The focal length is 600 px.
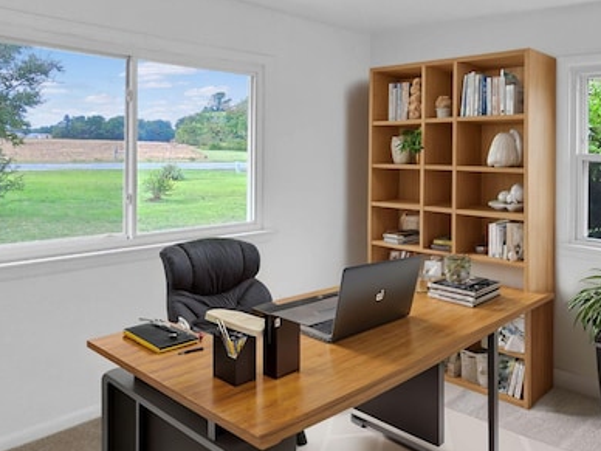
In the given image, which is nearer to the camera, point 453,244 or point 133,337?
point 133,337

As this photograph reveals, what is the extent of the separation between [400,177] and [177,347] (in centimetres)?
311

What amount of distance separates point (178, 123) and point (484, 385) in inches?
100

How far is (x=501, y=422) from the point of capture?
11.2ft

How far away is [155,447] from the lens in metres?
2.06

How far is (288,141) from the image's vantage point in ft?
14.2

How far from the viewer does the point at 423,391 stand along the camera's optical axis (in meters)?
2.90

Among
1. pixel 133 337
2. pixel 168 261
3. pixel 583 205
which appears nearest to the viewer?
pixel 133 337

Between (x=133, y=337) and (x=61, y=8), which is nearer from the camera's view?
(x=133, y=337)

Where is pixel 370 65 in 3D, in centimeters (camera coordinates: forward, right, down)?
(498, 58, -132)

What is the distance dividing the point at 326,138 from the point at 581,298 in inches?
83.3

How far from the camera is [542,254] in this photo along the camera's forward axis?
380 centimetres

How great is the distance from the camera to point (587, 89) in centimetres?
382

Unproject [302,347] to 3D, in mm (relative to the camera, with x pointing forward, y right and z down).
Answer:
(2069, 9, 423)

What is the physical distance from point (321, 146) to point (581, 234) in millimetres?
1928

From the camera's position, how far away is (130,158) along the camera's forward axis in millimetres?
3495

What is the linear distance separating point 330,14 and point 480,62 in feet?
3.60

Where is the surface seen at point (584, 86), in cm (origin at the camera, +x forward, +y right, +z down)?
(382, 181, -89)

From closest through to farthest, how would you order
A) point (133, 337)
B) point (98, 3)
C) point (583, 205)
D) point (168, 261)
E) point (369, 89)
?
point (133, 337) → point (168, 261) → point (98, 3) → point (583, 205) → point (369, 89)

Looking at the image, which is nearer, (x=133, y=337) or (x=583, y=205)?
(x=133, y=337)

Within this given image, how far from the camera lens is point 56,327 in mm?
3187

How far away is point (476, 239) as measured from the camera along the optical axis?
4202 millimetres

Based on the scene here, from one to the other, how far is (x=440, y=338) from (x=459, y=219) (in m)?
2.01
